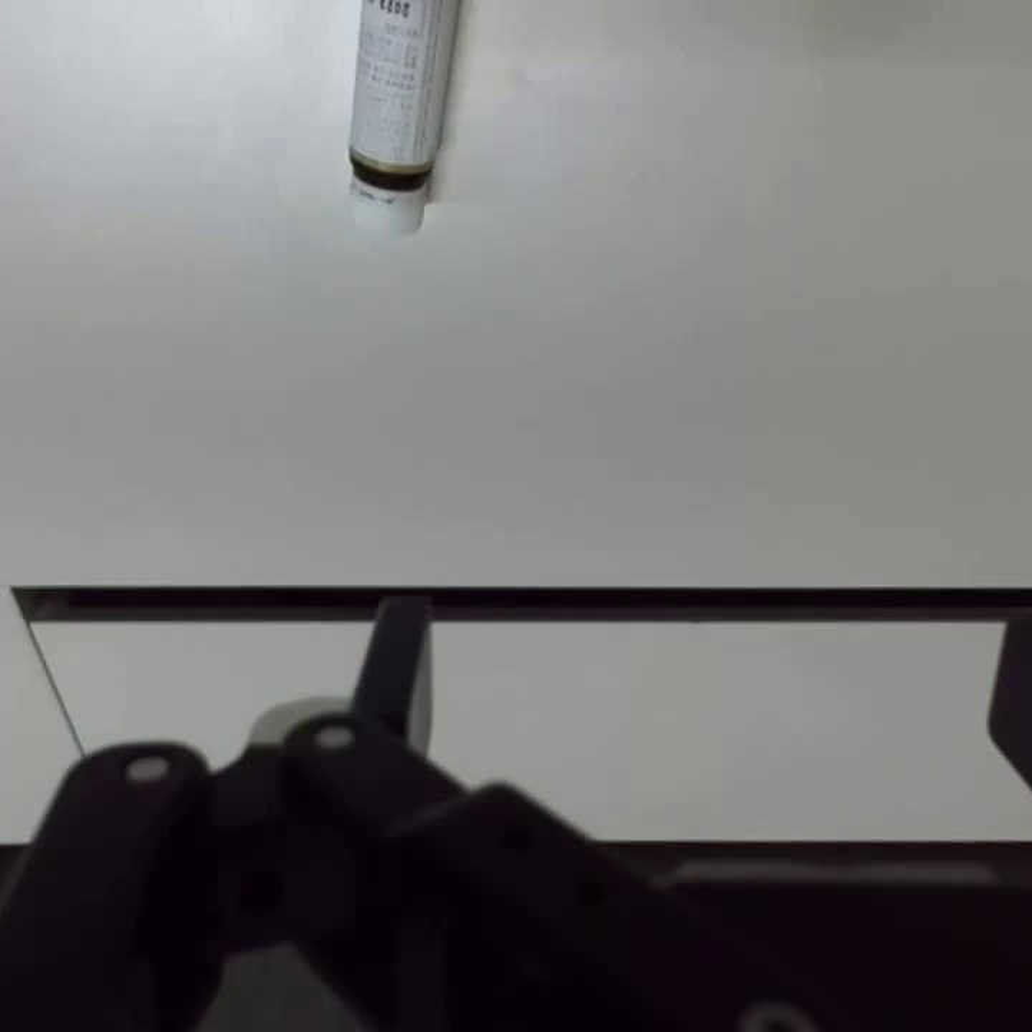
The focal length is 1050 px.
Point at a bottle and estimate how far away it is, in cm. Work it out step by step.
Pixel: (379, 169)
Endpoints: (353, 111), (440, 119)
Apparent span = √((440 − 353)² + (119 − 111)²) = 87 px
Real span ≈ 2.4 cm
Distance = focal length × real span ÷ apparent span = 1050 × 2.4 ÷ 87 = 29.0 cm
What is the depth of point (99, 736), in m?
0.484
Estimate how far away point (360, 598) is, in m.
0.438
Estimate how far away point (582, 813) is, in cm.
52.5
